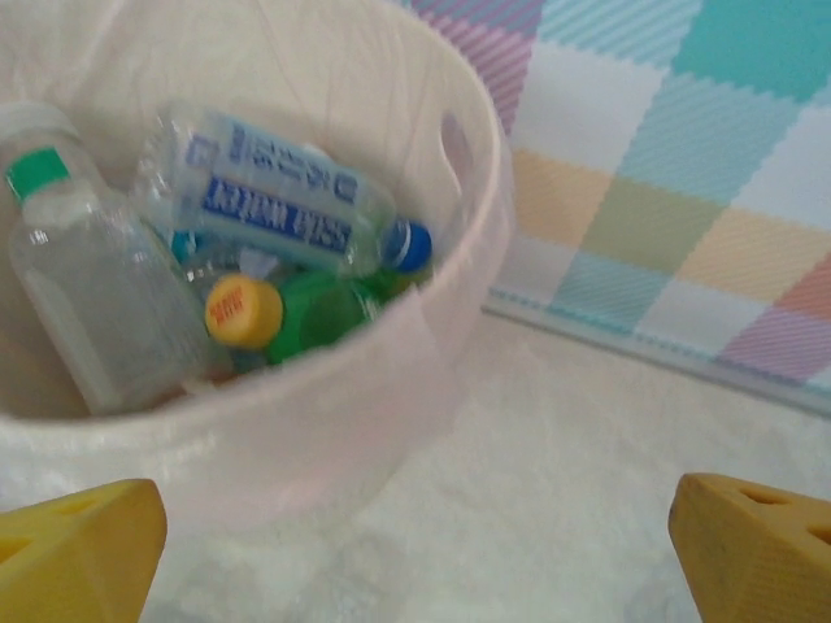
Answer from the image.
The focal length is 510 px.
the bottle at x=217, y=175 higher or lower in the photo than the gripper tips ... higher
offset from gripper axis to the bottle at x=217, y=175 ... 9 centimeters left, then 3 centimeters up
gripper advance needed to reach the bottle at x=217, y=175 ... 16 centimeters
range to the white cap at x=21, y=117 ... 25 centimeters
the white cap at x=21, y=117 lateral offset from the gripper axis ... 19 centimeters left
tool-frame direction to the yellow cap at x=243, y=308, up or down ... down
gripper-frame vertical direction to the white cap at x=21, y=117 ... up
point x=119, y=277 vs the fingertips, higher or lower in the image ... higher
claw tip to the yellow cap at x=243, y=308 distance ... 15 centimeters
